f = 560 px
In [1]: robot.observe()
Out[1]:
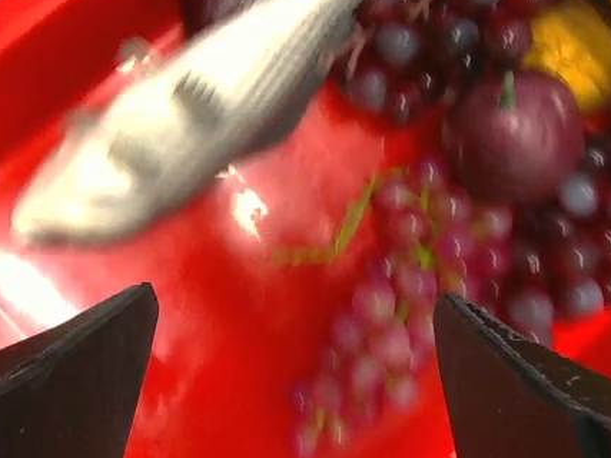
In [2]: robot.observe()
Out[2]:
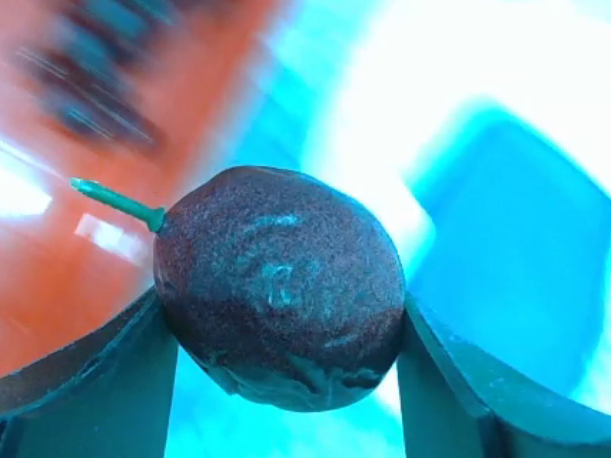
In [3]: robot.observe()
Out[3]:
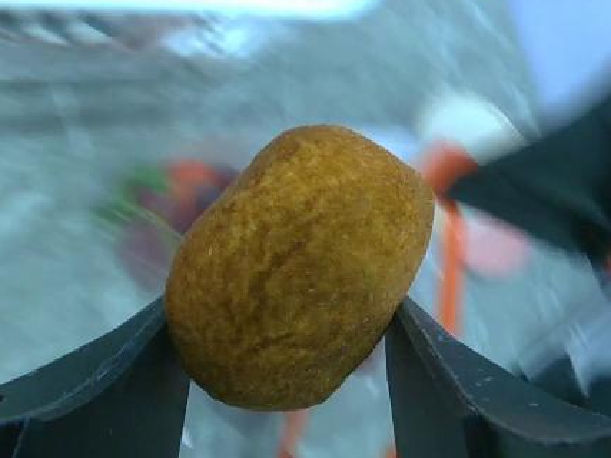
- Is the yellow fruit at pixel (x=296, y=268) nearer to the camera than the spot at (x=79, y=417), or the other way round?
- The spot at (x=79, y=417) sits closer.
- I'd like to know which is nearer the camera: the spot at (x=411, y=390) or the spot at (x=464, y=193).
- The spot at (x=411, y=390).
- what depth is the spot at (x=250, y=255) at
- I'd say 106 mm.
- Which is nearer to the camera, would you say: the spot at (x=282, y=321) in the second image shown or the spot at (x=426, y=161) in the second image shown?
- That would be the spot at (x=282, y=321) in the second image shown.
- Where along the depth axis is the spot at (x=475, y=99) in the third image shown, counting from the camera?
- About 652 mm from the camera.
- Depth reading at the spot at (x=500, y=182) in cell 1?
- About 225 mm.
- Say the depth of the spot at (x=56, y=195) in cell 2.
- Approximately 314 mm.
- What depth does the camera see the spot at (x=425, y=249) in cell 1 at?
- Approximately 240 mm.
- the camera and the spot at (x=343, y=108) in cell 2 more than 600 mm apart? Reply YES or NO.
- NO
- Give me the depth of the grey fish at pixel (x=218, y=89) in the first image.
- That's 186 mm.
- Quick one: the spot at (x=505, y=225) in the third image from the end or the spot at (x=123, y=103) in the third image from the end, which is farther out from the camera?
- That's the spot at (x=505, y=225) in the third image from the end.
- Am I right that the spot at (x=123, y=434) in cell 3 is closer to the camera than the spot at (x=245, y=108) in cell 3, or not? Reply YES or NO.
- YES
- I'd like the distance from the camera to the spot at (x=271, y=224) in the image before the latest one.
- Somewhere near 125 mm.
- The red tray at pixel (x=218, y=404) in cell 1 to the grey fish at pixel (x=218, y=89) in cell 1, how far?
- Close to 151 mm.
